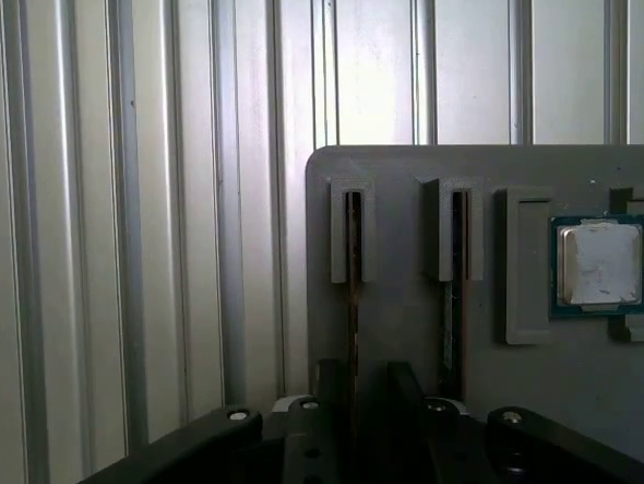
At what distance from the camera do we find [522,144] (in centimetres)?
16.3

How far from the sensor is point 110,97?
17.0 centimetres

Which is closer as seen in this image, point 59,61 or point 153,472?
point 153,472

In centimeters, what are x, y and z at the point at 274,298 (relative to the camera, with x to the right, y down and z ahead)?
(-1.9, 2.3, 17.2)

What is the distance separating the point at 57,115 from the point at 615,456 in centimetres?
20.6

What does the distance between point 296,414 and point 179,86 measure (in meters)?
0.130

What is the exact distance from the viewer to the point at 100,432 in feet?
0.574

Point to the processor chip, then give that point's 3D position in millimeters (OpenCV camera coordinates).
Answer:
(600, 262), at (101, 8, 153)

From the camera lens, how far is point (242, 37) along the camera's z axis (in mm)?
168

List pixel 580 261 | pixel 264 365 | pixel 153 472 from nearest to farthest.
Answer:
pixel 153 472, pixel 580 261, pixel 264 365

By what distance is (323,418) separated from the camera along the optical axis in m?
0.107

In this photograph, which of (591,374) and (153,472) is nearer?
(153,472)

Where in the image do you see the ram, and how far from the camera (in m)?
[354,258], 0.144 m

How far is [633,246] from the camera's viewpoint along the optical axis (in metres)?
0.153

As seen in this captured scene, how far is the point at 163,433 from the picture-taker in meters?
0.175

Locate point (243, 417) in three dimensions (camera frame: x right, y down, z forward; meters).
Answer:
(-0.019, 0.043, 0.107)

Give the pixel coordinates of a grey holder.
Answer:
(398,170)

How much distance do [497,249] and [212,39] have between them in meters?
0.136

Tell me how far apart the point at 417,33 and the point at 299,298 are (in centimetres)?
11.4

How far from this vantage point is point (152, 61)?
0.553 ft
